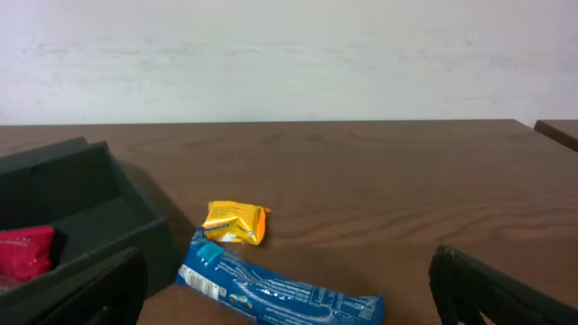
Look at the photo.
[request] how long is the yellow packet at (233, 225)
[reply] 62 millimeters
[request] The yellow packet at (233, 225): how wide?
[reply] 41 millimeters
[request] Which has the larger distance to the camera, the yellow packet at (233, 225) or the blue packet at (275, 301)?
[reply] the yellow packet
